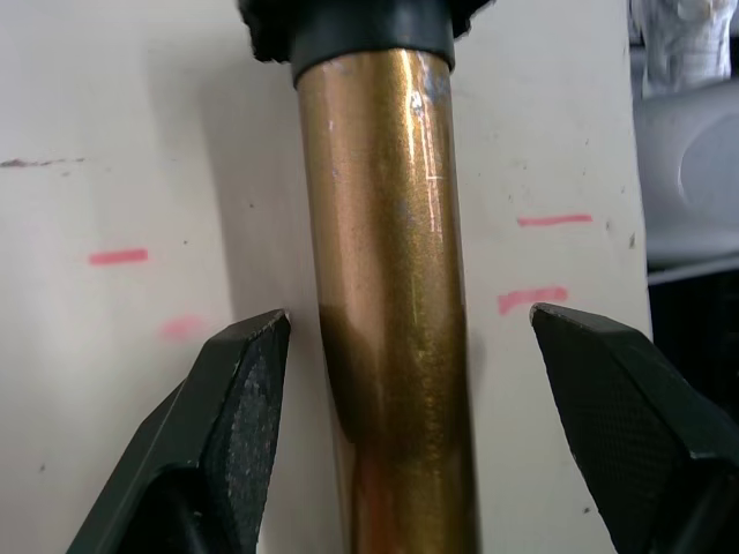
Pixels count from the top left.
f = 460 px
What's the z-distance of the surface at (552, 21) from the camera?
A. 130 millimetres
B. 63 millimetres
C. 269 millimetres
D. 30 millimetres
A
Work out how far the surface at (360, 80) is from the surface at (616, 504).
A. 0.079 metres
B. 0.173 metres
A
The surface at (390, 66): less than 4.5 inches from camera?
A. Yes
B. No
A
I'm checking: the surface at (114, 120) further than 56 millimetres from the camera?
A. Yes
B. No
A
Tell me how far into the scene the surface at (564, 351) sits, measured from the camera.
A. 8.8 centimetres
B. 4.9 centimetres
A
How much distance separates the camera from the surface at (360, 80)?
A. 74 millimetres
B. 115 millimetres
A
